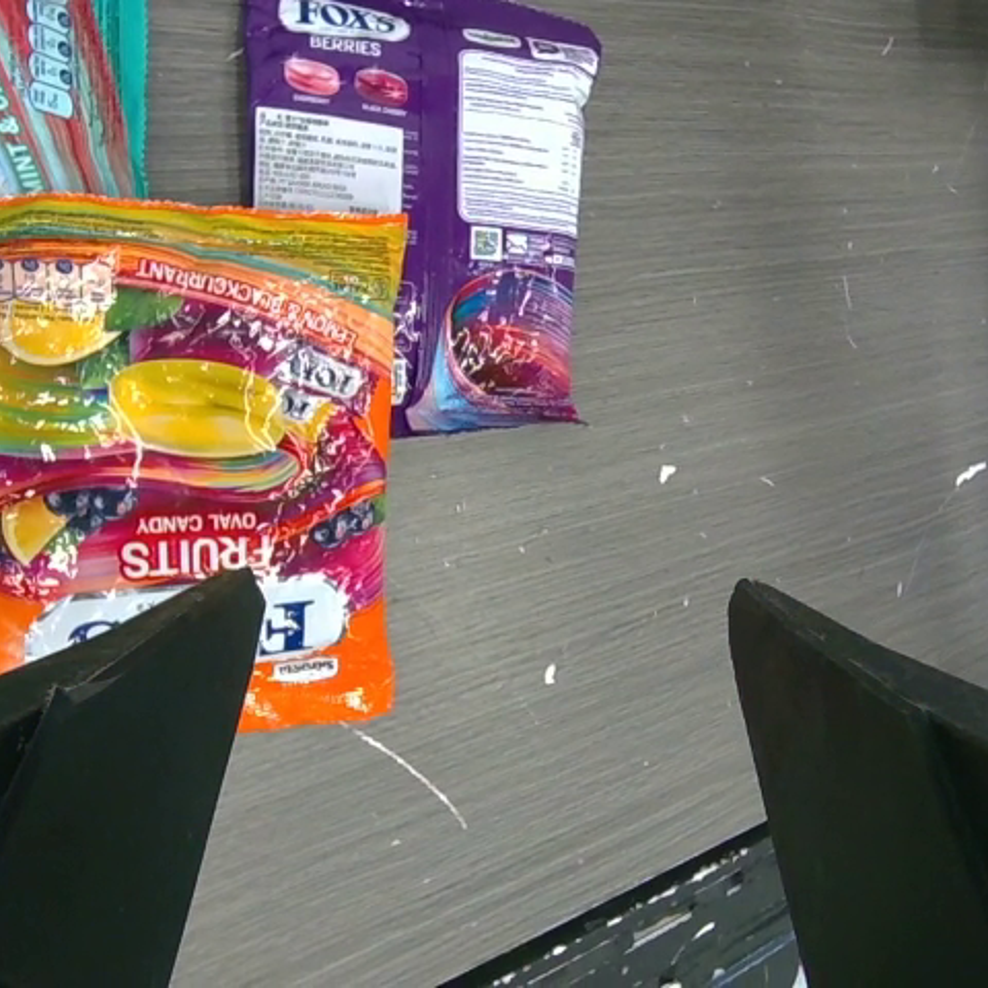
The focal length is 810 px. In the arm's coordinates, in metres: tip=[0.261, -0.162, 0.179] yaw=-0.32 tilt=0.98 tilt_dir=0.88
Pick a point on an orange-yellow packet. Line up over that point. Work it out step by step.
Orange-yellow packet: pixel (175, 392)
Spot straight below the gripper: (296, 545)
Offset right in the image ≈ -0.039 m
Offset up in the image ≈ 0.048 m
Image right, in the arm's axes = (cos(yaw), sin(yaw)) = (cos(-0.32), sin(-0.32)) = (0.949, -0.315)
Image up, in the arm's axes = (-sin(yaw), cos(yaw)) = (0.315, 0.949)
Move = offset right × image right + offset up × image up = -0.039 × (0.949, -0.315) + 0.048 × (0.315, 0.949) = (-0.022, 0.058) m
New position = tip + move = (0.261, -0.162) + (-0.022, 0.058) = (0.239, -0.104) m
Length of the move = √((-0.022)² + 0.058²) = 0.062 m
Lined up before the move (within 0.02 m)? 0.062 ≥ 0.02, so no
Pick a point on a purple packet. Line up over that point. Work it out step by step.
Purple packet: pixel (435, 112)
Spot straight below the gripper: (296, 545)
Offset right in the image ≈ 0.046 m
Offset up in the image ≈ 0.154 m
Image right, in the arm's axes = (cos(yaw), sin(yaw)) = (cos(-0.32), sin(-0.32)) = (0.949, -0.315)
Image up, in the arm's axes = (-sin(yaw), cos(yaw)) = (0.315, 0.949)
Move = offset right × image right + offset up × image up = 0.046 × (0.949, -0.315) + 0.154 × (0.315, 0.949) = (0.092, 0.132) m
New position = tip + move = (0.261, -0.162) + (0.092, 0.132) = (0.353, -0.030) m
Length of the move = √(0.092² + 0.132²) = 0.161 m
Lined up before the move (within 0.02 m)? 0.161 ≥ 0.02, so no
